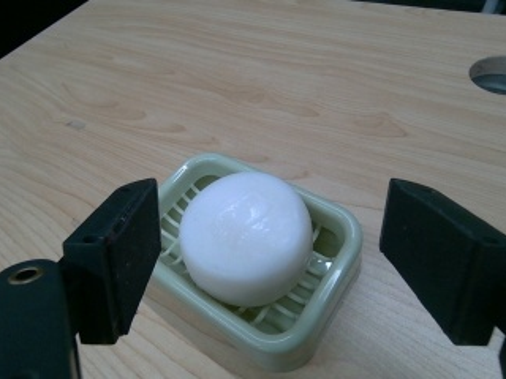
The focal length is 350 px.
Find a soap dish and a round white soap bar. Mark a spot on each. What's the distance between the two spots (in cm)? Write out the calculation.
Soap dish: pixel (274, 330), depth ≈ 15.8 cm
Round white soap bar: pixel (244, 236), depth ≈ 16.0 cm
Offset across the image ≈ 4.6 cm
Depth offset = 16.0 - 15.8 = 0.2 cm
Distance = √(offset across the image² + depth offset²) = √(4.6² + 0.2²) = 4.6 cm
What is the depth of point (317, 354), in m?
0.170
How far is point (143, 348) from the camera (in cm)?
18.9
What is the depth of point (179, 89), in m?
0.335
